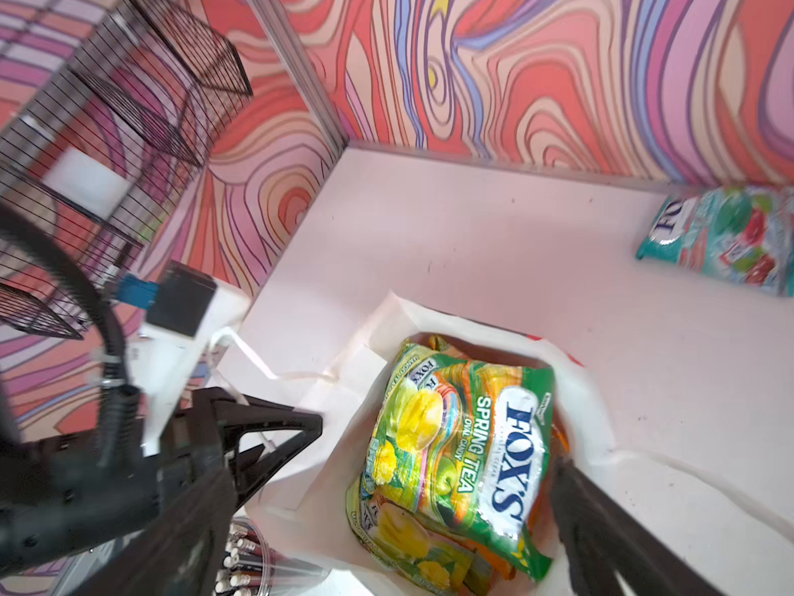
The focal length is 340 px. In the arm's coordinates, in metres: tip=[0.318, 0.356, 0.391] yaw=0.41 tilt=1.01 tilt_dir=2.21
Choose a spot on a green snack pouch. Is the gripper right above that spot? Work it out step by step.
Green snack pouch: pixel (461, 452)
Going straight down, the gripper lands at: (467, 489)
Offset right in the picture ≈ -0.001 m
Offset up in the picture ≈ 0.022 m
Picture right, in the arm's axes = (cos(yaw), sin(yaw)) = (cos(0.41), sin(0.41)) = (0.917, 0.399)
Picture up, in the arm's axes = (-sin(yaw), cos(yaw)) = (-0.399, 0.917)
Move = offset right × picture right + offset up × picture up = -0.001 × (0.917, 0.399) + 0.022 × (-0.399, 0.917) = (-0.010, 0.020) m
New position = tip + move = (0.318, 0.356) + (-0.010, 0.020) = (0.308, 0.376) m
Length of the move = √((-0.010)² + 0.020²) = 0.022 m
Lined up (within 0.02 m)? 0.022 ≥ 0.02, so no
